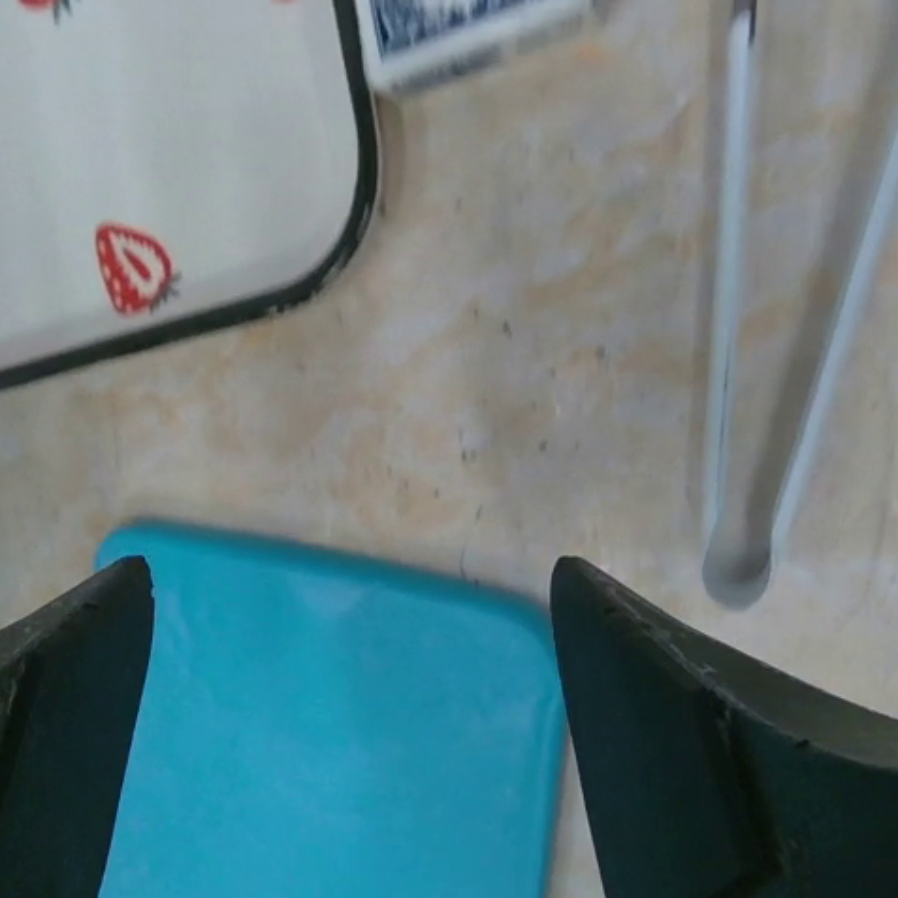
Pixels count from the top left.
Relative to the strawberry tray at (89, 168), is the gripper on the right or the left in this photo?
right

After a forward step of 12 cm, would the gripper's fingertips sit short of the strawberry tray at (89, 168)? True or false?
true

